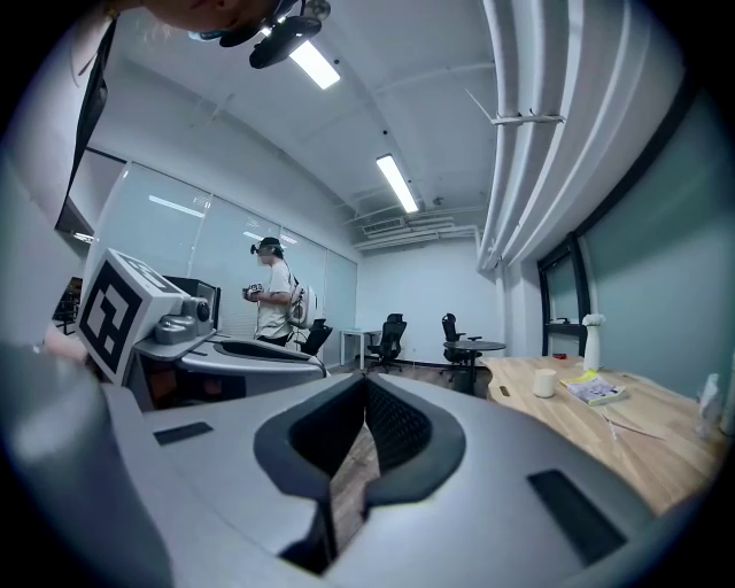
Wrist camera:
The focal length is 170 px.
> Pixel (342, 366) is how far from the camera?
10.6 ft.
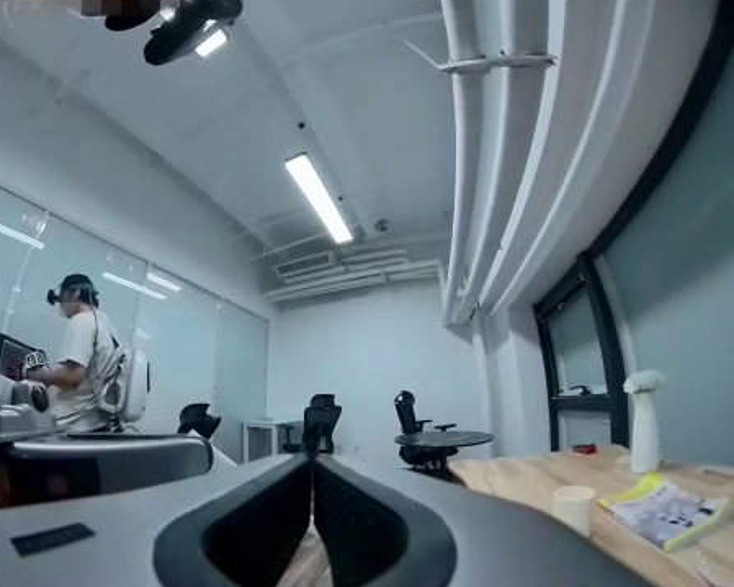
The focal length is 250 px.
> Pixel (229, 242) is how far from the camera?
10.4 ft.
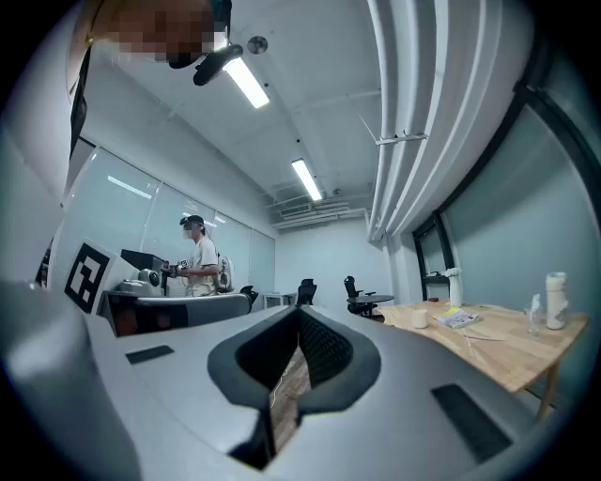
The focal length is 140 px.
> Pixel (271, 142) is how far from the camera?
7.4 ft.
